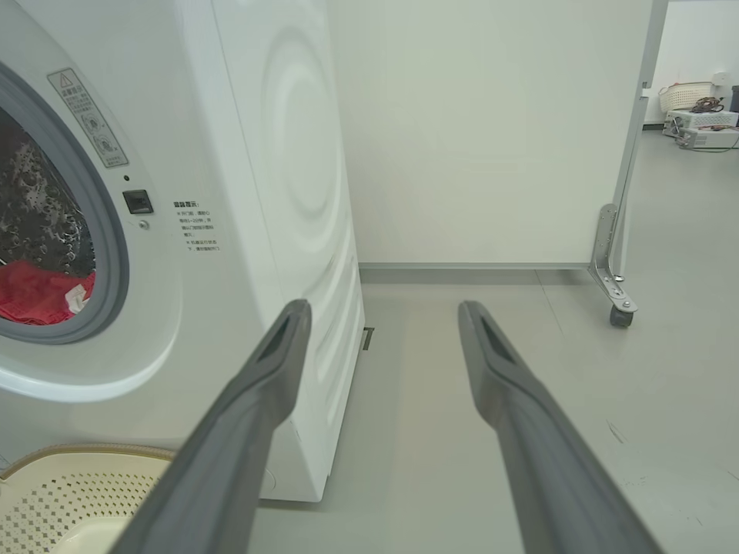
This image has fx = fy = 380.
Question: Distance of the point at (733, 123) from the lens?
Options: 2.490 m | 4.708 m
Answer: 2.490 m

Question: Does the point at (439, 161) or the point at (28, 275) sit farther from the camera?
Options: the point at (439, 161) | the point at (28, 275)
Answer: the point at (439, 161)

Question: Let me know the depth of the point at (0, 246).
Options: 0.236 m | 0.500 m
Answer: 0.500 m

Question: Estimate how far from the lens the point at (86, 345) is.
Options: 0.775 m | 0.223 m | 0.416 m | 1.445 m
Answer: 0.416 m

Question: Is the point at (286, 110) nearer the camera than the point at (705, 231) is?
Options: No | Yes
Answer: Yes

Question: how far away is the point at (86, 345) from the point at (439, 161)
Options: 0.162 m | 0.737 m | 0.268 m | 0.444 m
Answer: 0.737 m

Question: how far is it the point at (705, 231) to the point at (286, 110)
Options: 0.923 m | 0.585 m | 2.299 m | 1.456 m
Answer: 1.456 m

